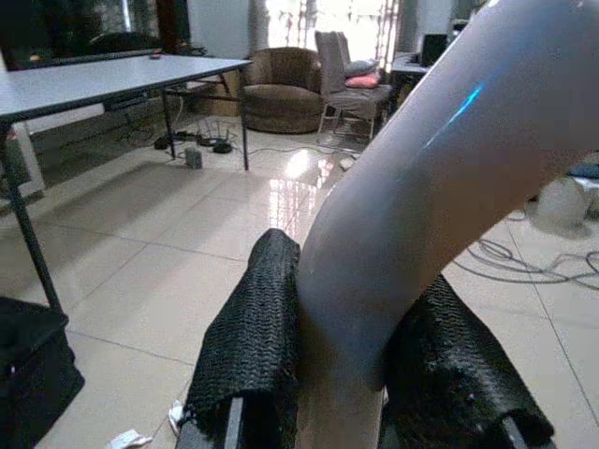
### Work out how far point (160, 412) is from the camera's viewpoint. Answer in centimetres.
96.3 cm.

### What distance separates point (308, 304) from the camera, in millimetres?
70 mm.

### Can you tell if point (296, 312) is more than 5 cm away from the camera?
Yes.

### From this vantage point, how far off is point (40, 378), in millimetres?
902 mm.

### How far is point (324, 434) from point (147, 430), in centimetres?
103.0 cm.

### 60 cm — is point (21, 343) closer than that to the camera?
No.

